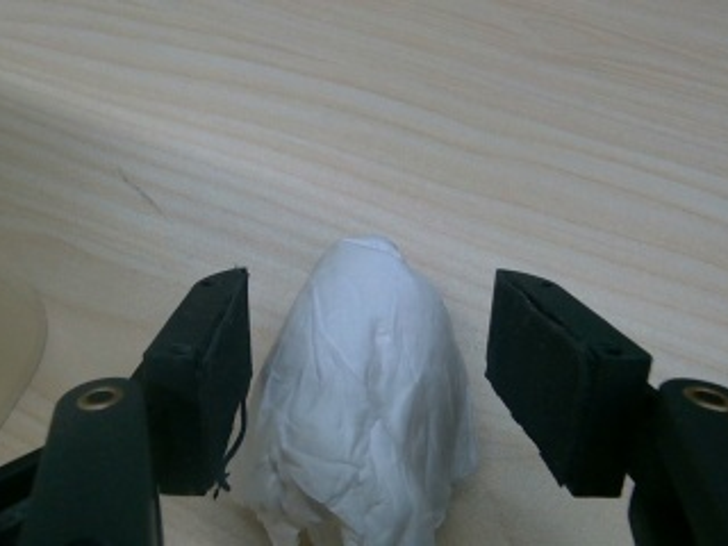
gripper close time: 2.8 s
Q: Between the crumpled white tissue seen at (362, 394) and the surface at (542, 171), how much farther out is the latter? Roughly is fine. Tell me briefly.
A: 8 cm farther.
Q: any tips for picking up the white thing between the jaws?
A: Close the jaws slowly and grip gently, since it looks thin and easy to crush or tear.
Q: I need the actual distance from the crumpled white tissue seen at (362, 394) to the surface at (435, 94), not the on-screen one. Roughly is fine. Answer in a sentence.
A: That's roughly 13 cm.
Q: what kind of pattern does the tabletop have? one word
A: Woodgrain
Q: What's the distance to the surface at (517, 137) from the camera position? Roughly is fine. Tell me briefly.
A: Depth: 18 cm.
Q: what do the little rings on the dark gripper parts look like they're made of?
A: They look like brass or a similar gold-toned metal.
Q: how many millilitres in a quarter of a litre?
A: 250 ml
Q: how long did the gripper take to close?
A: 2.8 s
